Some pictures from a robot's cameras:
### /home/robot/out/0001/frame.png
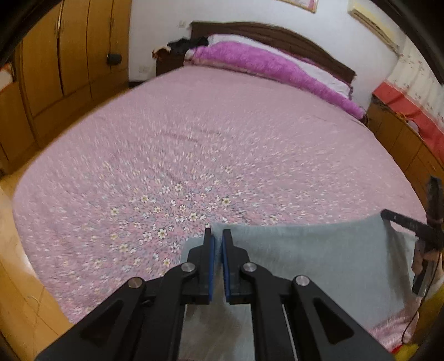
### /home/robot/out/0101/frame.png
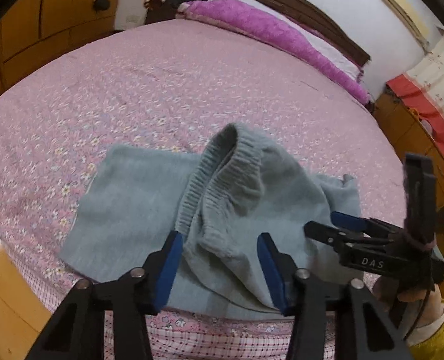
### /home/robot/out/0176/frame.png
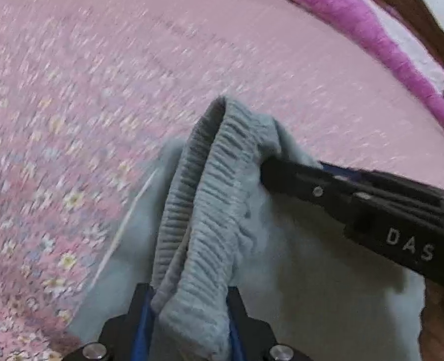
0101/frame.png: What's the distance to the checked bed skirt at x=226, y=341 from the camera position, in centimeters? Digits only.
12.8
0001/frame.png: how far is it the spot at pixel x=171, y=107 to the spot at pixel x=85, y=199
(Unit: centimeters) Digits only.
34.6
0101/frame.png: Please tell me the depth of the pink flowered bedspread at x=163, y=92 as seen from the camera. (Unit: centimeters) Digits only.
29.0
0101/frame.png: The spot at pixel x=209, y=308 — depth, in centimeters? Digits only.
14.4
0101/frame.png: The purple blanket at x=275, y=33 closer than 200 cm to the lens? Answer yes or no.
Yes
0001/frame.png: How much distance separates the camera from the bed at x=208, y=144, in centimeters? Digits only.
30.4
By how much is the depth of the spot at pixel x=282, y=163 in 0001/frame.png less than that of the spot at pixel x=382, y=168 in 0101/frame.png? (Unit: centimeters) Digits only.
17.9
